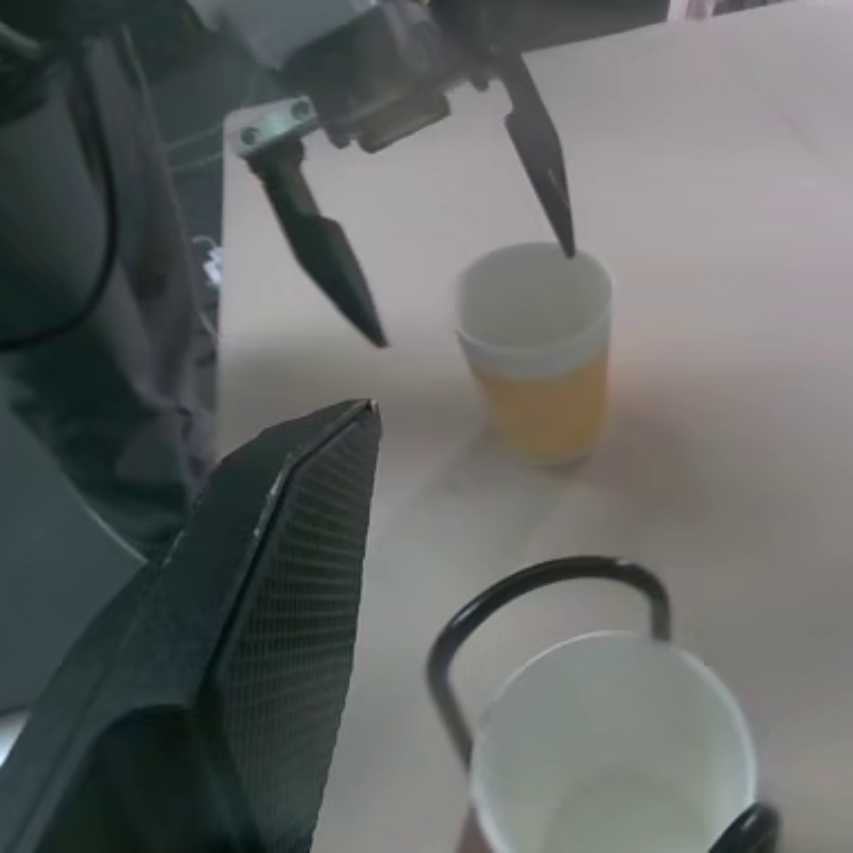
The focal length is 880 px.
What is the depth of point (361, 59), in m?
0.258
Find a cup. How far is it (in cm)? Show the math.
Location: (533, 306)
Edge pixels: (534, 243), (534, 462)
Span in pixels = 462 − 243 = 219 px
Physical span ≈ 9.9 cm
Depth = focal length × physical span / span in pixels = 880 × 9.9 / 219 = 39.8 cm
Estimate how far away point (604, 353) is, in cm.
36.0
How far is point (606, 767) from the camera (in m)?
0.268
